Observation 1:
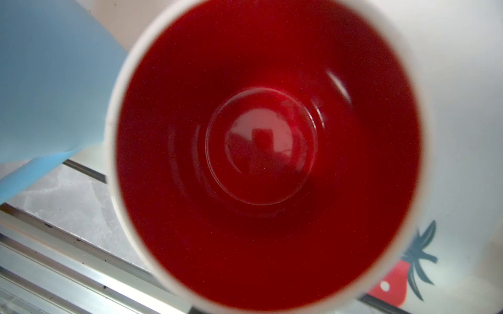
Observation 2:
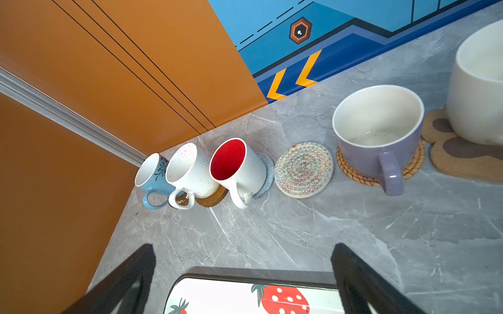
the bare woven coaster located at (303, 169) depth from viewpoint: 0.32 m
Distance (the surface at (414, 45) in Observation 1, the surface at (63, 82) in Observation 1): 0.19 m
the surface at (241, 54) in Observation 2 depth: 0.42 m
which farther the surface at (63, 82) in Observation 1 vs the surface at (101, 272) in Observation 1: the surface at (101, 272) in Observation 1
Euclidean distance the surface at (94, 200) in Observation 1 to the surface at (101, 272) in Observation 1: 0.06 m
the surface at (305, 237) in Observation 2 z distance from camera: 0.26 m
